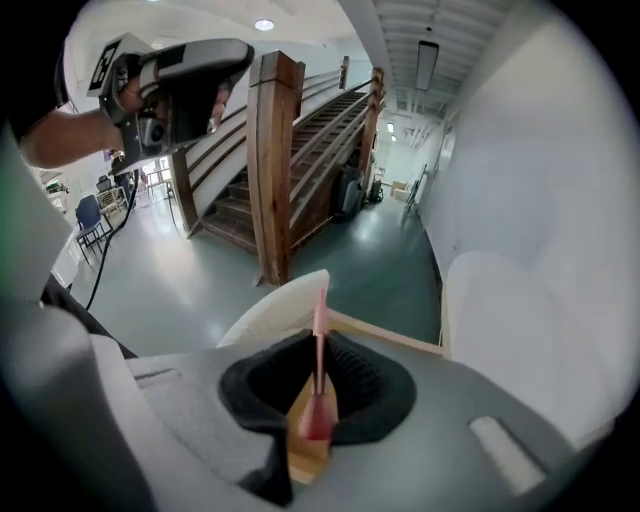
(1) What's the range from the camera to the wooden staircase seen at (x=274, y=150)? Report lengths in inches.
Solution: 22.6 in
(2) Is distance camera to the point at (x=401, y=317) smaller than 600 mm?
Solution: nope
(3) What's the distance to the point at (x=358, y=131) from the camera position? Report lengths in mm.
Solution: 1704 mm
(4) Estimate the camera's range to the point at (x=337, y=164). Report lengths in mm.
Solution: 1549 mm
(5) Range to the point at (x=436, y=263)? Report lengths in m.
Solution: 1.373 m
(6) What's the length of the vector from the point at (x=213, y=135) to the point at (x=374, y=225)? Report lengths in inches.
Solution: 97.5 in
